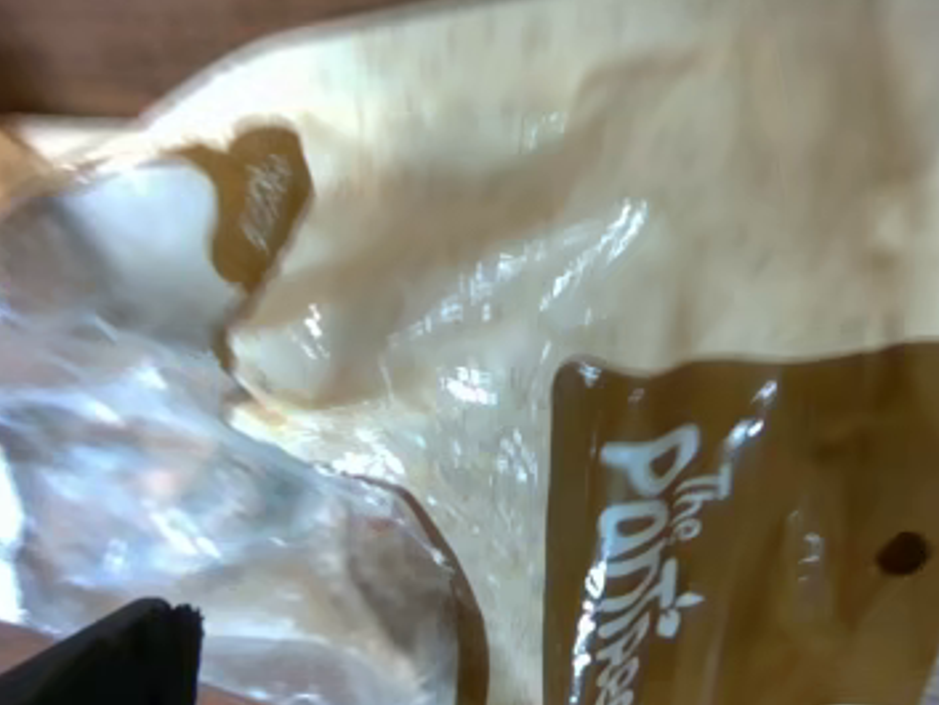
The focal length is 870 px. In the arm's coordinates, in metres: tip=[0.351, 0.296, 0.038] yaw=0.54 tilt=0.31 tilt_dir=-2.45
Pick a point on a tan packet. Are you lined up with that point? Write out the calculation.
Tan packet: at (645, 317)
Going straight down, the gripper lands at: (685, 435)
Error right in the image ≈ -0.002 m
Error up in the image ≈ 0.028 m
Image right, in the arm's axes = (cos(yaw), sin(yaw)) = (cos(0.54), sin(0.54)) = (0.858, 0.514)
Image up, in the arm's axes = (-sin(yaw), cos(yaw)) = (-0.514, 0.858)
Move = error right · image right + error up · image up = -0.002 · (0.858, 0.514) + 0.028 · (-0.514, 0.858) = (-0.016, 0.023) m
New position = tip + move = (0.351, 0.296) + (-0.016, 0.023) = (0.335, 0.319) m
Distance to move = √((-0.016)² + 0.023²) = 0.028 m
Lined up (within 0.02 m)? 0.028 ≥ 0.02, so no
